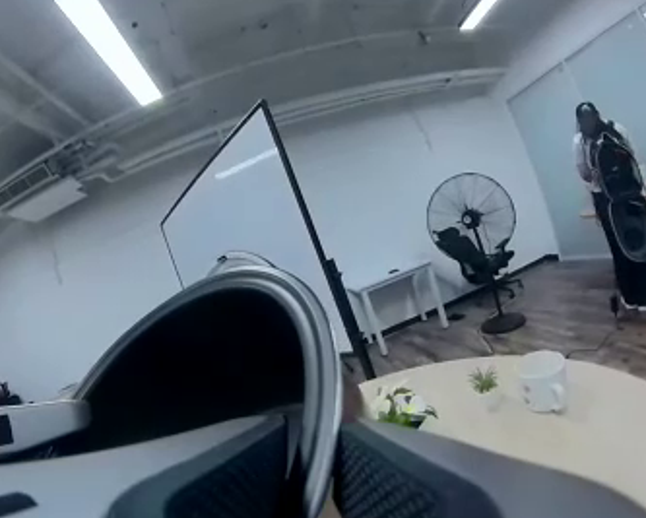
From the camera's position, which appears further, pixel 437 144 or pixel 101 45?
pixel 437 144

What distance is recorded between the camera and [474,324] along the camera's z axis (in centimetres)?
270.2

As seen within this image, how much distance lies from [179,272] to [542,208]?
4.54 metres

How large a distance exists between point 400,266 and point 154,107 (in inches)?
129.82

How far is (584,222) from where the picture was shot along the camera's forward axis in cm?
295.0

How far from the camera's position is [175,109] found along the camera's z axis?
2813 mm

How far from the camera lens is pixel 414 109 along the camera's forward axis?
3.59 metres

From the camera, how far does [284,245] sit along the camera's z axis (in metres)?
0.99

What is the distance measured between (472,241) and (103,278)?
13.737 ft

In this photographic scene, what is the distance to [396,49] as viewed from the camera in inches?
132.08

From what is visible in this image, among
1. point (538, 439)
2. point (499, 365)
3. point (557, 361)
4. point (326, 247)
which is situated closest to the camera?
point (538, 439)

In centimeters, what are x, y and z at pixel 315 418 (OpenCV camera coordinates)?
(-0.3, 5.9, 10.0)

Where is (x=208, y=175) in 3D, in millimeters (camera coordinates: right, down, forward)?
(-489, -363, 1190)

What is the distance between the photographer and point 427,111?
11.824 feet

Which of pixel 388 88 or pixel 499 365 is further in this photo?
pixel 388 88

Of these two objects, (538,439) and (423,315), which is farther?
(423,315)

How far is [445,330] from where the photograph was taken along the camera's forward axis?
2.86 m

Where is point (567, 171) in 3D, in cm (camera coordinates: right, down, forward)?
(302.9, -111.8, 298.3)

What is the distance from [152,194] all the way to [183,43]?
1.70m

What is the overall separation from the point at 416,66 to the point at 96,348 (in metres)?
5.33

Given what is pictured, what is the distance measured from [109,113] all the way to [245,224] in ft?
9.95

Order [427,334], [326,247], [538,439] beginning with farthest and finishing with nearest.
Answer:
[326,247]
[427,334]
[538,439]

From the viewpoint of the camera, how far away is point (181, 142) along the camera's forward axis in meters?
2.67
